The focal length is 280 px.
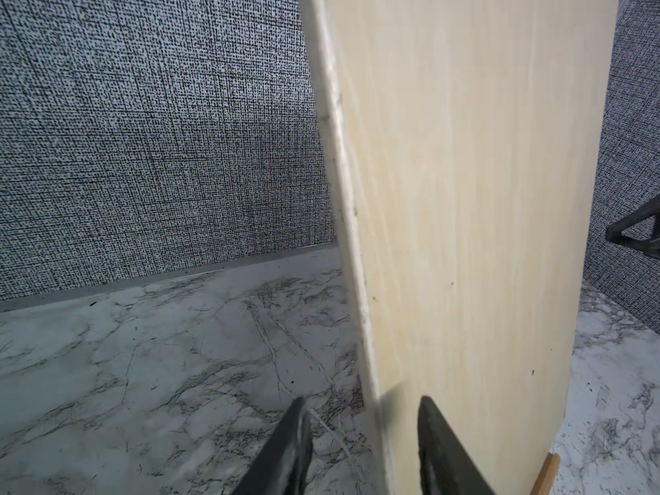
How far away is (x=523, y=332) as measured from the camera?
17.9 cm

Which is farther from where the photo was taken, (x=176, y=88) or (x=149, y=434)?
(x=176, y=88)

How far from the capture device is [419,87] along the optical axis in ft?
0.274

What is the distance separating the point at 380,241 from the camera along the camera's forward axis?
0.083 meters

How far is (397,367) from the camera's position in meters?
0.096

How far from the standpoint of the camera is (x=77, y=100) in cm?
36.9

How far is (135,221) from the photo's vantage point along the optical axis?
18.54 inches

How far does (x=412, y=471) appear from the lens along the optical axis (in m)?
0.111

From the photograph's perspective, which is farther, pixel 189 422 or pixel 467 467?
pixel 189 422

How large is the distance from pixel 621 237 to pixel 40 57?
626 millimetres

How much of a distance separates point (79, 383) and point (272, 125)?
16.27 inches

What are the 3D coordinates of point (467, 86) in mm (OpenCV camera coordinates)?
(51, -56, 98)

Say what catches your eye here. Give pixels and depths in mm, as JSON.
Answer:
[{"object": "easel", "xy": [547, 473], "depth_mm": 274}]

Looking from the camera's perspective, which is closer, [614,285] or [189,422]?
[189,422]

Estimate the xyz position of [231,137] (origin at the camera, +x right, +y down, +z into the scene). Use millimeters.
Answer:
(-151, -162, 456)

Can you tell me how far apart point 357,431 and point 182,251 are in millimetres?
404

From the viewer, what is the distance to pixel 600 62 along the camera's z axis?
185 mm

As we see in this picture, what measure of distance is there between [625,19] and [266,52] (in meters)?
0.791
